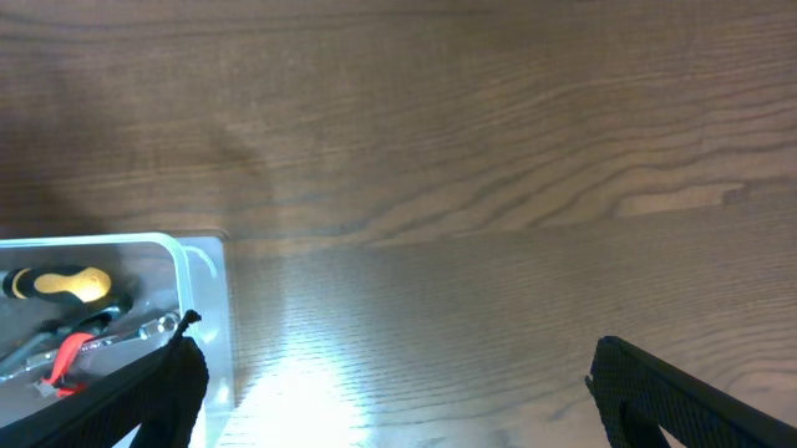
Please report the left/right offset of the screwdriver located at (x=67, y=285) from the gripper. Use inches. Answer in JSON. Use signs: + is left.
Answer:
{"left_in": 10.2}
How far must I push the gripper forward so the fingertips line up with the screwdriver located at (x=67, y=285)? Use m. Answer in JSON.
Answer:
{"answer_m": 0.193}
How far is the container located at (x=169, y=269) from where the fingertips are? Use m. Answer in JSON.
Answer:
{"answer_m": 0.320}
